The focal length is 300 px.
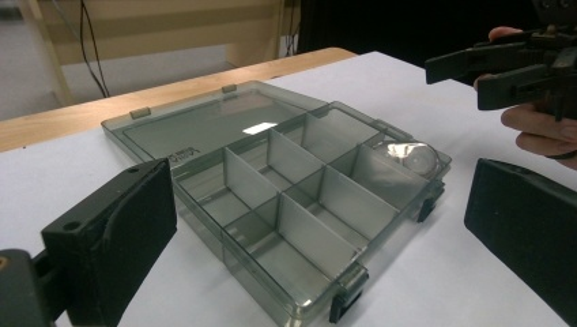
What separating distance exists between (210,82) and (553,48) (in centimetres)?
41.2

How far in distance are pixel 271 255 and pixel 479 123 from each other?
36.5 centimetres

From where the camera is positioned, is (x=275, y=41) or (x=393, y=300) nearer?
(x=393, y=300)

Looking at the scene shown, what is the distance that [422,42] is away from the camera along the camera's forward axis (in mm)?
1059

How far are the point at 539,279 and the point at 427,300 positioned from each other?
142mm

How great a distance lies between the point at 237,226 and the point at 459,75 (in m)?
0.261

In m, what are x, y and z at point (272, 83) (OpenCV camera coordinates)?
(-0.023, -0.119, 0.441)

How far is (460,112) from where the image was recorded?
428mm

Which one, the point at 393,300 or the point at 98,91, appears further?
the point at 98,91

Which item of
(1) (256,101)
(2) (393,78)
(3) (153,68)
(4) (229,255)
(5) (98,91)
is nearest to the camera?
(4) (229,255)

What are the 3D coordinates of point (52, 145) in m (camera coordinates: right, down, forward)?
(-0.222, -0.017, 0.275)

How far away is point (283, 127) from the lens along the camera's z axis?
27.3 cm

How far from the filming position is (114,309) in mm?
63

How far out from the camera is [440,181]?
9.35 inches

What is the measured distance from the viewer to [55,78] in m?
1.307

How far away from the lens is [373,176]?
0.259 metres

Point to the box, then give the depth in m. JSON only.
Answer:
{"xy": [272, 205], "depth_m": 0.198}

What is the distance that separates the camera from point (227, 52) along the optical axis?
91.38 inches
